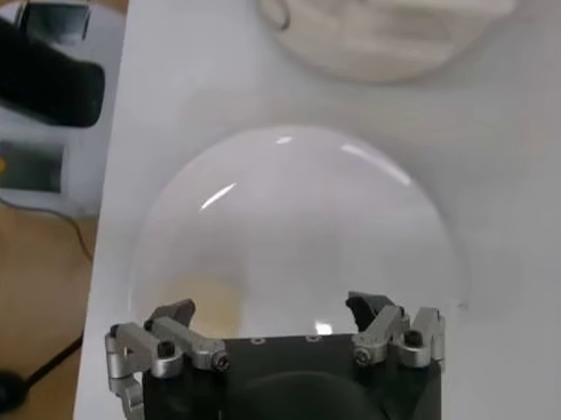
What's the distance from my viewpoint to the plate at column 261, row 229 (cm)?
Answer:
38.1
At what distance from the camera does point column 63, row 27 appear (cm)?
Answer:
95.2
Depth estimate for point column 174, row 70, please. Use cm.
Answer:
40.5
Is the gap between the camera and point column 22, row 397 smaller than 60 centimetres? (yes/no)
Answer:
No
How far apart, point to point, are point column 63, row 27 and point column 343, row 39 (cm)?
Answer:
94.1
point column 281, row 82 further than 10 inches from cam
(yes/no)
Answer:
Yes
